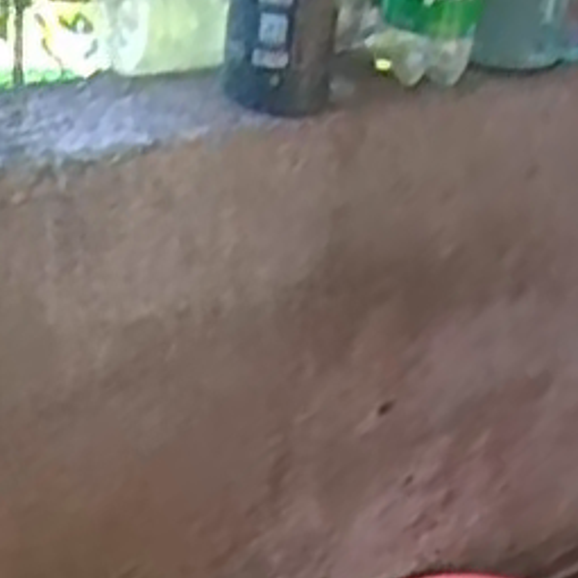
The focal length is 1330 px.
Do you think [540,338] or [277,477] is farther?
[540,338]

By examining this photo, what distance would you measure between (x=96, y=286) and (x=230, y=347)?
0.322ft

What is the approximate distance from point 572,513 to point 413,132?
39.4 cm

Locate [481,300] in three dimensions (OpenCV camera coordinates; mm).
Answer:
(118, 7, 814)

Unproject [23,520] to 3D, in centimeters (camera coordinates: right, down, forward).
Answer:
(-13.5, 11.7, 66.5)

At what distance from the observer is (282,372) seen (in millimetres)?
735

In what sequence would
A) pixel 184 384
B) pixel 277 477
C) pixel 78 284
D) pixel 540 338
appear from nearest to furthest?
pixel 78 284, pixel 184 384, pixel 277 477, pixel 540 338

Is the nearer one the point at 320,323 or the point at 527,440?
the point at 320,323

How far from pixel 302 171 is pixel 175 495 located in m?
0.192

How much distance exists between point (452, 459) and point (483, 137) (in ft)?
0.746

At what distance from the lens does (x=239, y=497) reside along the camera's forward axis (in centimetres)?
75.4

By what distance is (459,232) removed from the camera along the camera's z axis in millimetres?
768

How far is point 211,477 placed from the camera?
0.733 meters

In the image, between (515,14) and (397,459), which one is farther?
(397,459)

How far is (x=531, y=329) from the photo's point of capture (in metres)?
0.864

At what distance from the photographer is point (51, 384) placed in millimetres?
641

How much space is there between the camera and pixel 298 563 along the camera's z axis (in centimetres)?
81.0

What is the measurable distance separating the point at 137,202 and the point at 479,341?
0.957 feet

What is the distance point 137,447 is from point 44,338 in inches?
3.84

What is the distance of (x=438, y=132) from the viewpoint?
0.721m

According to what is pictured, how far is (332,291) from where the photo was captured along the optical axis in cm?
73.3

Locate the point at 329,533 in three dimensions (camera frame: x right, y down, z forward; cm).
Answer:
(2.5, 15.1, 81.3)

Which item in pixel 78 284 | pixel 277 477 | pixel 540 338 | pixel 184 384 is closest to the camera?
pixel 78 284
